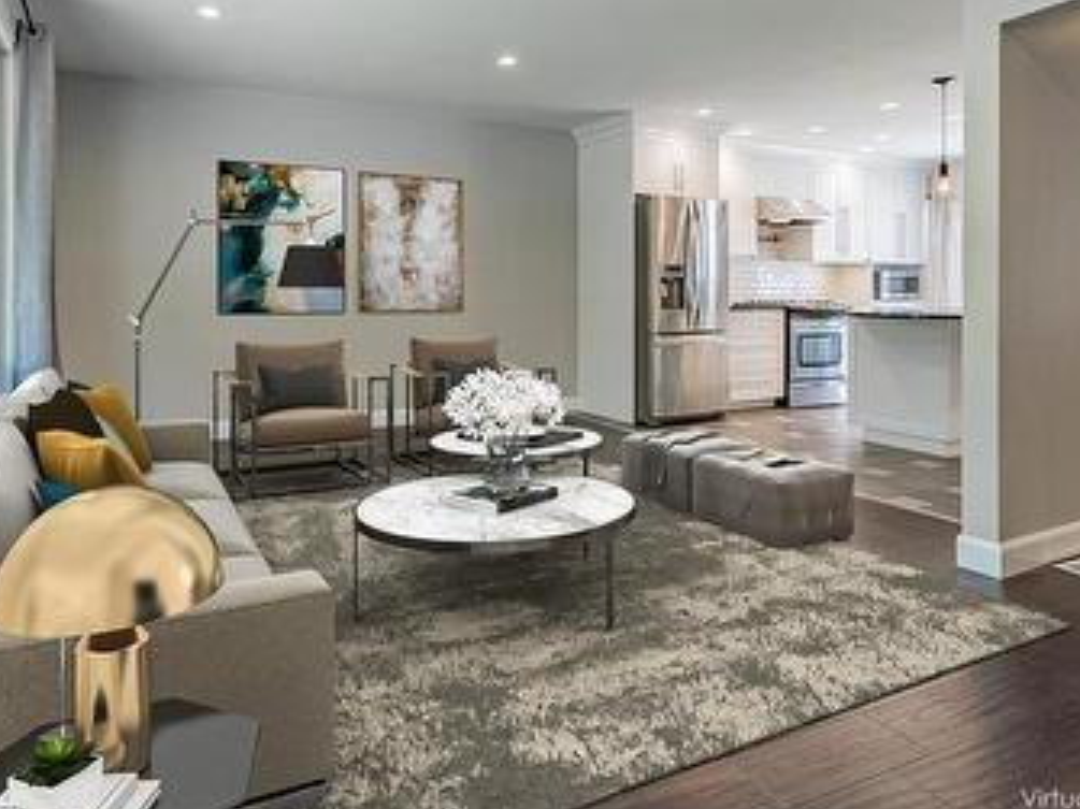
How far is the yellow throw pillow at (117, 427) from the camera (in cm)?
323.1
